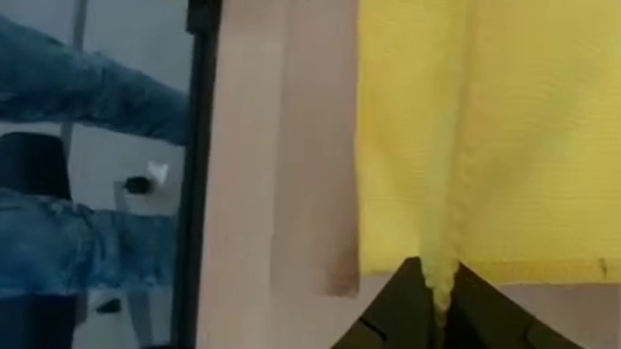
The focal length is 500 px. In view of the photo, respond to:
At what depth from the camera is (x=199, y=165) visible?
0.879ft

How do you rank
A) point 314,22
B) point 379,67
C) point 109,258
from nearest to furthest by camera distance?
1. point 379,67
2. point 314,22
3. point 109,258

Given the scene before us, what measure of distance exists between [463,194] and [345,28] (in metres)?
0.099

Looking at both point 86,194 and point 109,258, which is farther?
point 86,194

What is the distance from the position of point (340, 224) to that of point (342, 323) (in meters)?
0.040

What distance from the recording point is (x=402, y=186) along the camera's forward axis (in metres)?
0.179

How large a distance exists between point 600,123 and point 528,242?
4.3 cm

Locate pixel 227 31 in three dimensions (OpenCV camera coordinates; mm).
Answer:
(-41, -73, 268)

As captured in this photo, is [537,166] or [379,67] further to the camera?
[379,67]

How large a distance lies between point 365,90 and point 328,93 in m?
0.028

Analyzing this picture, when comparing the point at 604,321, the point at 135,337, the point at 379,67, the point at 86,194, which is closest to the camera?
the point at 604,321

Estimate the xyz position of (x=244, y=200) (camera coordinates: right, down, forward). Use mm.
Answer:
(-30, 13, 245)

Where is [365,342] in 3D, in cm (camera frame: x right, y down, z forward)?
(0.7, 2.2, 6.6)

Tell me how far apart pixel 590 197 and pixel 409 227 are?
60mm

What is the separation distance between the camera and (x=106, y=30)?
1.797 m

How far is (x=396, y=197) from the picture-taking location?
180 millimetres

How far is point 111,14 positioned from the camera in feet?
5.896

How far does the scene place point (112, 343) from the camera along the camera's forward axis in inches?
60.24

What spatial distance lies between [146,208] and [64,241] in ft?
2.694

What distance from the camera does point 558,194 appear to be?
148 mm

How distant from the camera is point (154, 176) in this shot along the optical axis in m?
1.558

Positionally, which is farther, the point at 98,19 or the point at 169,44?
the point at 98,19

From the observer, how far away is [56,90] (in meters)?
0.837
